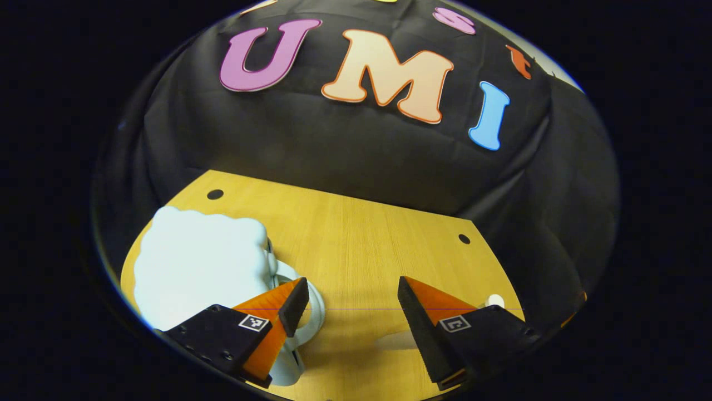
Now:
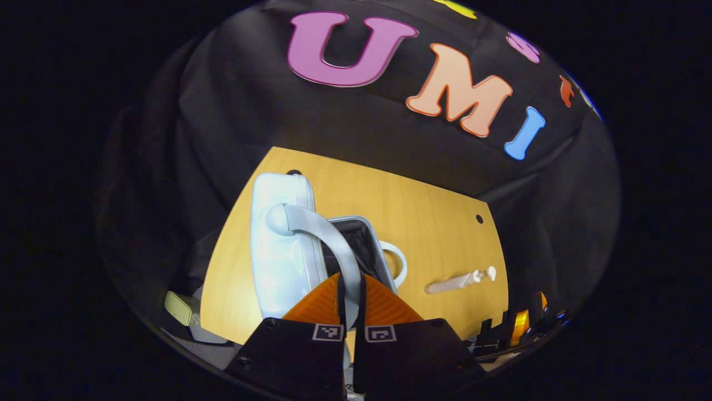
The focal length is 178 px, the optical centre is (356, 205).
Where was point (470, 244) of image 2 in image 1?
[450, 270]
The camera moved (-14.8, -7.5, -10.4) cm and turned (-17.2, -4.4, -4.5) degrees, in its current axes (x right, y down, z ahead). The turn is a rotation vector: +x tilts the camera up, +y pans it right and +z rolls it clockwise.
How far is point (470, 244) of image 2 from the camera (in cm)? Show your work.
Same point in image 1: (450, 270)
Lens distortion: too large to triangulate
Estimated depth ~ 63.5 cm
